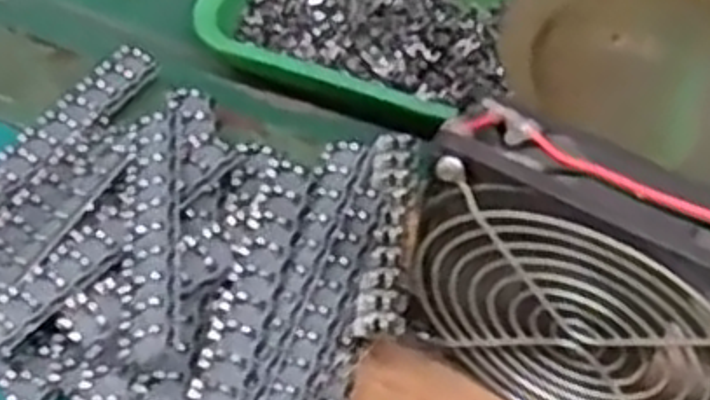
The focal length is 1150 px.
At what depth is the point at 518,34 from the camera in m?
0.391

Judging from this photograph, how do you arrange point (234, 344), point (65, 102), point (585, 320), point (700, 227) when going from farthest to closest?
1. point (65, 102)
2. point (234, 344)
3. point (585, 320)
4. point (700, 227)

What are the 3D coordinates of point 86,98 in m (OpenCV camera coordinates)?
(-0.108, -0.041, 0.471)

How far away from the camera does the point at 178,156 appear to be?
1.394 ft

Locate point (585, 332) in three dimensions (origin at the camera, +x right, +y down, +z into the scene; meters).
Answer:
(0.072, 0.041, 0.353)

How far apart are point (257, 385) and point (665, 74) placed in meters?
0.203

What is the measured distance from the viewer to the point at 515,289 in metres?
0.359

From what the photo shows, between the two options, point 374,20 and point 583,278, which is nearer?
point 583,278

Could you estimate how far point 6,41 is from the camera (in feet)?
1.653

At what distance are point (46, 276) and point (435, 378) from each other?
5.56 inches

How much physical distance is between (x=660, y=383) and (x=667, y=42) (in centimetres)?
15.1

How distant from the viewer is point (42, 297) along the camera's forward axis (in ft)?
1.306

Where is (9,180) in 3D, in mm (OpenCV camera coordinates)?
(-131, -7, 446)

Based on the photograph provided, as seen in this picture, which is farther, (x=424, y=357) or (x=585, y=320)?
(x=424, y=357)

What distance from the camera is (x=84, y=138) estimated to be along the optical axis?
45.6 cm

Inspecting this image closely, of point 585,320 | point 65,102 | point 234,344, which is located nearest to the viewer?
point 585,320

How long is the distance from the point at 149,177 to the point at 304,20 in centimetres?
12.5

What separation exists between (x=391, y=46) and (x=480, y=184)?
0.593 feet

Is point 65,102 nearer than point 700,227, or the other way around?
point 700,227

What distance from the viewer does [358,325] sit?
39.9cm

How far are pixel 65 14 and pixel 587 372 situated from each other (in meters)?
0.292

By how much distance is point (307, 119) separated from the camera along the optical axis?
1.620 feet

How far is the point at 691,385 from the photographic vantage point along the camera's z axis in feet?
1.141
